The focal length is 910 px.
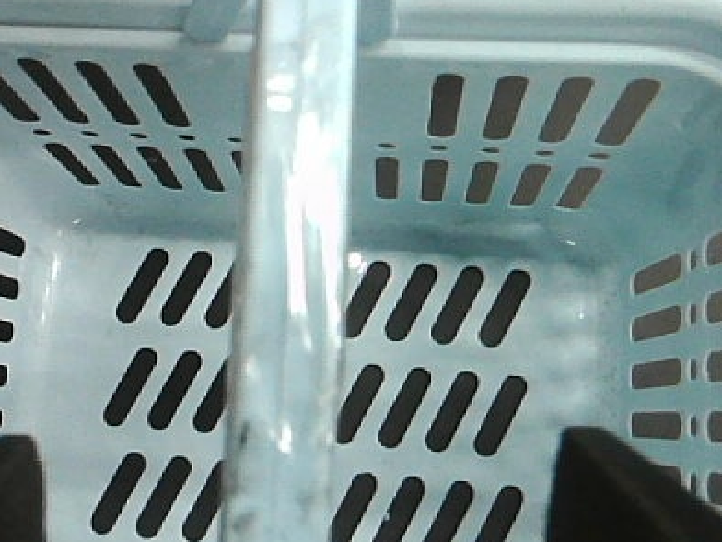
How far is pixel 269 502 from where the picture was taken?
10.6 cm

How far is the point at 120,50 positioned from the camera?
236mm

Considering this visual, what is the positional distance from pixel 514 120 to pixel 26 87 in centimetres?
14.1

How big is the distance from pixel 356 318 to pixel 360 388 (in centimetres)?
2.7

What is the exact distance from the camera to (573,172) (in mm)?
296

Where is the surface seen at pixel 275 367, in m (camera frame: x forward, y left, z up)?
(0.108, 0.010, -0.012)

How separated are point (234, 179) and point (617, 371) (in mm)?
152

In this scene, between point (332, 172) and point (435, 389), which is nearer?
point (332, 172)

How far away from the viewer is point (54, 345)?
1.187 ft

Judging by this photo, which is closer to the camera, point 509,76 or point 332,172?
point 332,172

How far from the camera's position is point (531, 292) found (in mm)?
358

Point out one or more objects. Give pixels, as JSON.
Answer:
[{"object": "hoop handle", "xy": [295, 231]}]

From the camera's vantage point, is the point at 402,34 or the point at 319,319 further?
the point at 402,34

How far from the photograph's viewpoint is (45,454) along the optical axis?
1.167ft

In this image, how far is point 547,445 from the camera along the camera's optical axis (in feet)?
1.148

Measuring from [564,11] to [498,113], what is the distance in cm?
3.8

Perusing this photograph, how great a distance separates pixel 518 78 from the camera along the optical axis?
0.241 metres

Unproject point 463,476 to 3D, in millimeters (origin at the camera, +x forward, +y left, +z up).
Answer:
(348, -38, -78)
